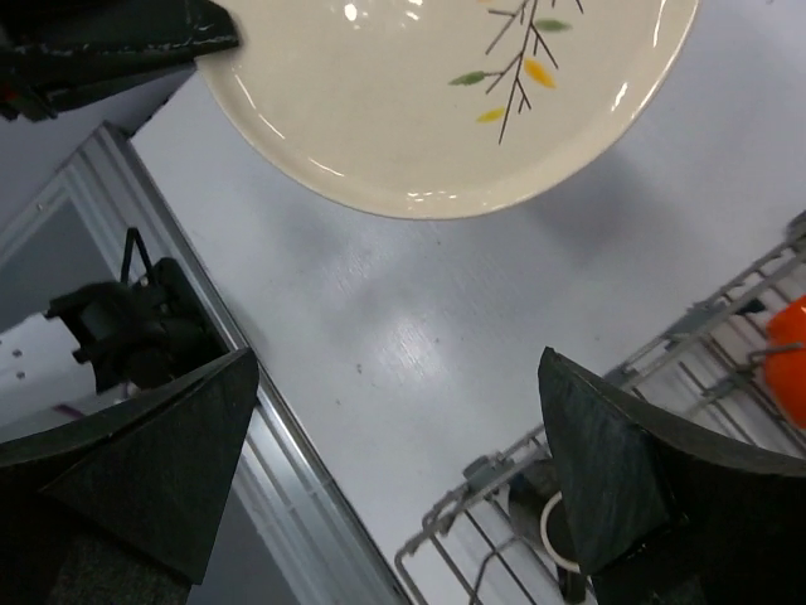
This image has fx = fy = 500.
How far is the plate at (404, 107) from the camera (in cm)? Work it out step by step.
Physical span ≈ 17.3 cm
Opposite edges: (223, 109), (641, 109)
Span in pixels = 641 − 223 = 418 px
Depth = focal length × physical span ÷ span in pixels = 500 × 17.3 ÷ 418 = 20.7 cm
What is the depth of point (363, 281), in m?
0.493
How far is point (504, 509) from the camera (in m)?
0.438
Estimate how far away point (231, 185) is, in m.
0.545
